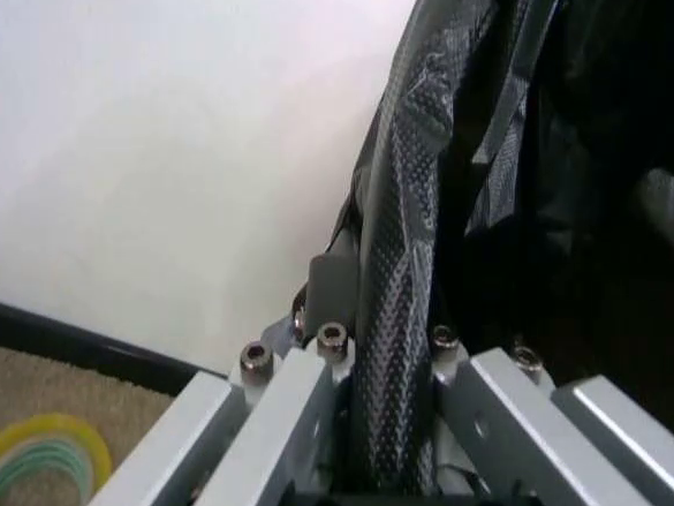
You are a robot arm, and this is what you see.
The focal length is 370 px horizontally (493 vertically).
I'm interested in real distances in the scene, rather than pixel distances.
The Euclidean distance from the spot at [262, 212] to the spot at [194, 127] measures 9.8 cm.
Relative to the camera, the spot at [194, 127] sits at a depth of 36.5 cm.
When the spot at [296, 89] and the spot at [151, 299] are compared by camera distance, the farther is the spot at [151, 299].
